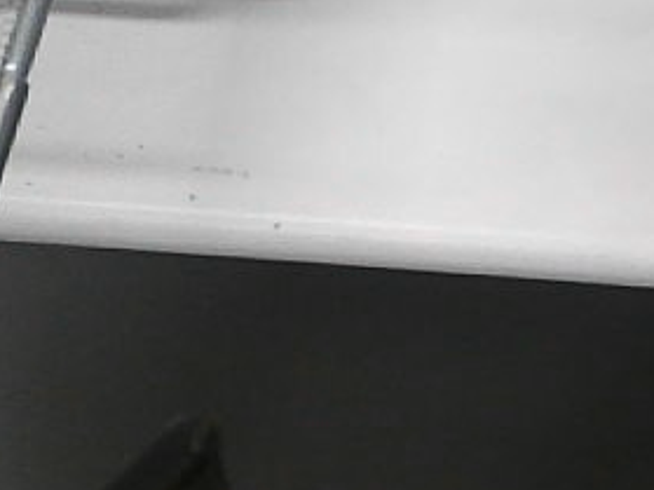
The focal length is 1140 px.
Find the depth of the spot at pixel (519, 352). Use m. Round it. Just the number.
1.04
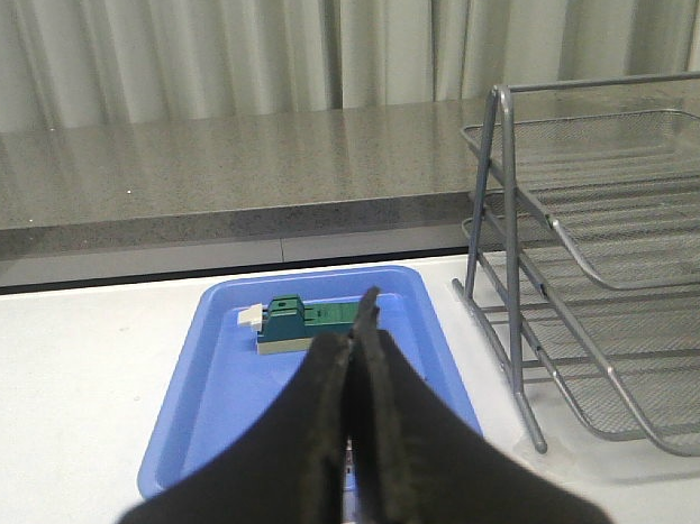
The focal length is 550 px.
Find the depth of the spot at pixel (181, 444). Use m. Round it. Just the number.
0.46
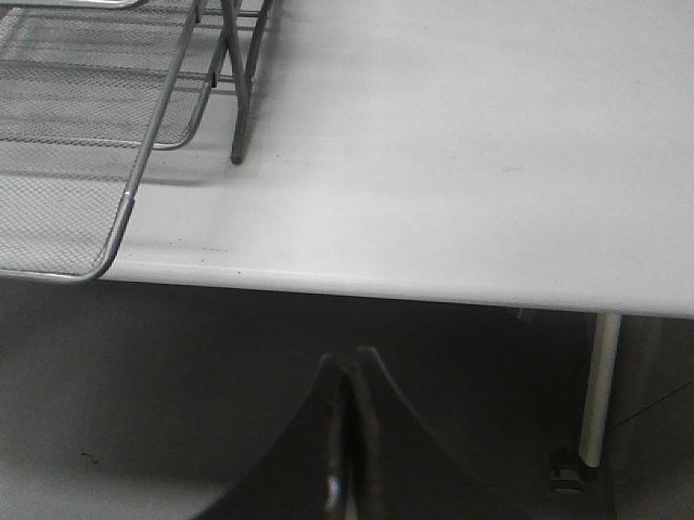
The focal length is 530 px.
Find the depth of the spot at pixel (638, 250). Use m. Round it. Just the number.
0.42
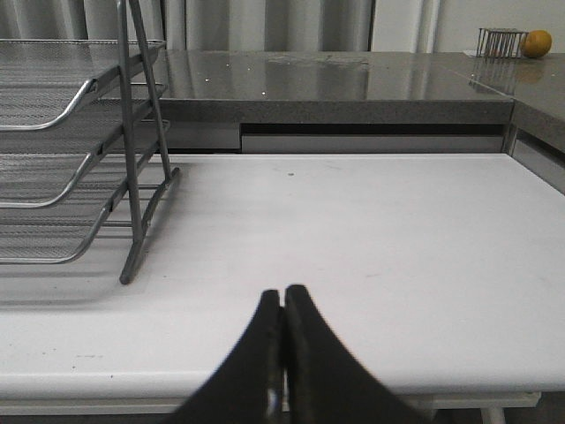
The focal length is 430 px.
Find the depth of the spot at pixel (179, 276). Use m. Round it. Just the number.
0.44
